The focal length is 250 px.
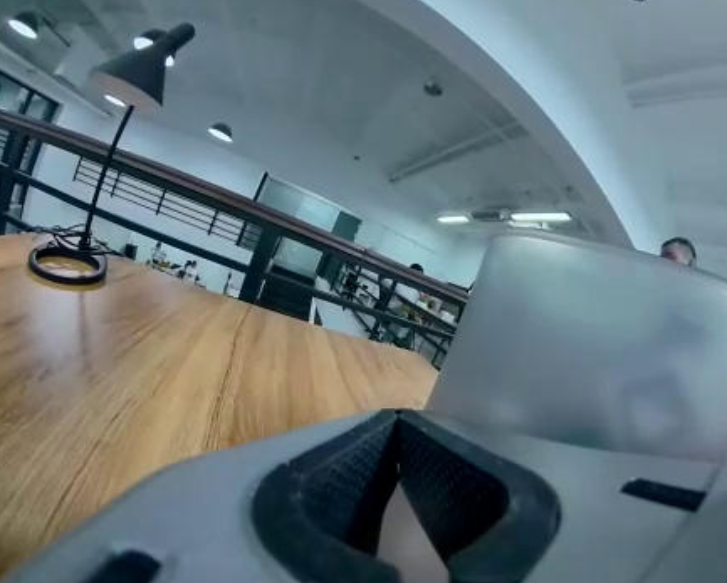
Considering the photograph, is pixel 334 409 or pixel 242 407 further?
pixel 334 409

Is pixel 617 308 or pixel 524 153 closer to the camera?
pixel 617 308

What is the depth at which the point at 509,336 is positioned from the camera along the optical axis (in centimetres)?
10.3

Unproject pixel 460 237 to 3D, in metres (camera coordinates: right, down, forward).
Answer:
(2.328, -1.306, 5.739)

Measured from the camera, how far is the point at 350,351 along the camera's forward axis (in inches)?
21.50

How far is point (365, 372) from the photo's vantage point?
474 millimetres

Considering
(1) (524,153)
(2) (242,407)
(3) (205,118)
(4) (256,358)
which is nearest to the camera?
(2) (242,407)

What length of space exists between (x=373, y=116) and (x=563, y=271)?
195.18 inches

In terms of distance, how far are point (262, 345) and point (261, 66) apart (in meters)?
5.251

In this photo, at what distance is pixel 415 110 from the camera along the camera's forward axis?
10.965 ft

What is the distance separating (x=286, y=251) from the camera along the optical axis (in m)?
6.397

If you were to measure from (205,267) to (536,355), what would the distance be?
6959 millimetres

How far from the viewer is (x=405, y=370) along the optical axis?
0.564 m

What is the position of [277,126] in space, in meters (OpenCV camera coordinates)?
(-1.966, -3.609, 4.964)

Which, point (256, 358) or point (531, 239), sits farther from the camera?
point (256, 358)

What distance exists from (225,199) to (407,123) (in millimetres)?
4080

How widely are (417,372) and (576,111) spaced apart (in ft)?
6.544

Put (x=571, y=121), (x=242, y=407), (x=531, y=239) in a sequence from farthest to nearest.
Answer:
(x=571, y=121) → (x=242, y=407) → (x=531, y=239)

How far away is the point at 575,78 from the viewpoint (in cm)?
111.0

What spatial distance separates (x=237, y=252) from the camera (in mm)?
5869

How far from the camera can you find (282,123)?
16.193 ft

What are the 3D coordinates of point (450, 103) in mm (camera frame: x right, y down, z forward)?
(1140, -2608, 2874)

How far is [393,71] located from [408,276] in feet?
10.865
